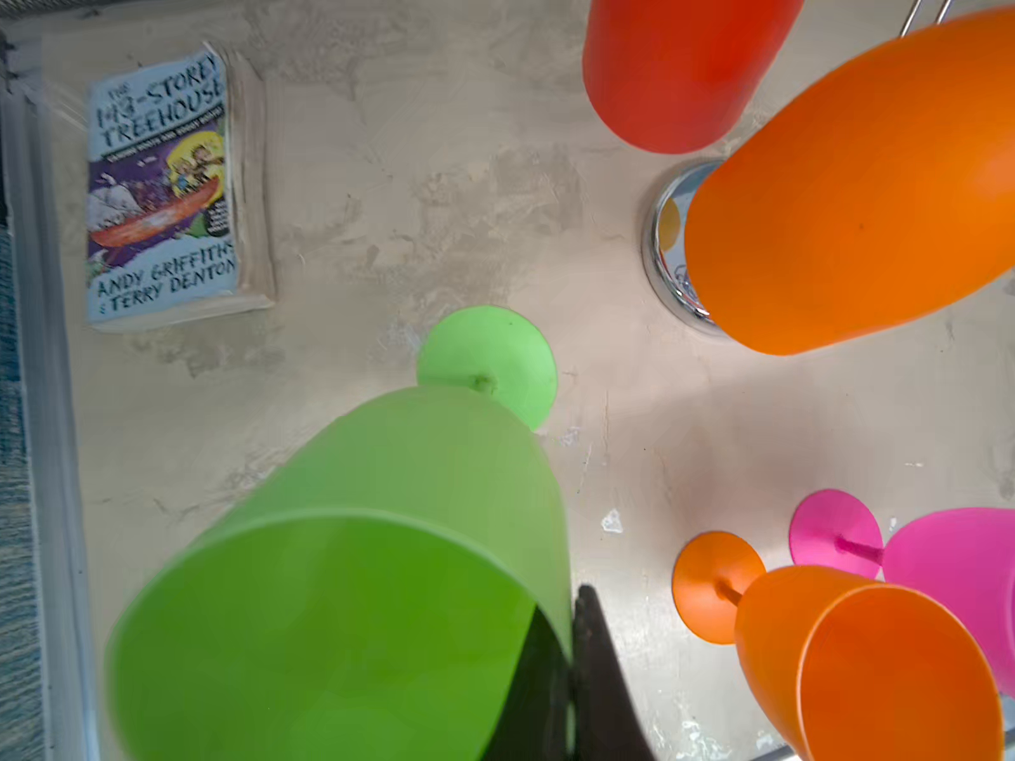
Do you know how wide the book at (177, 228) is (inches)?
5.1 inches

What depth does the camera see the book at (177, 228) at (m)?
0.319 meters

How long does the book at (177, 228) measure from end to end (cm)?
20.1 centimeters

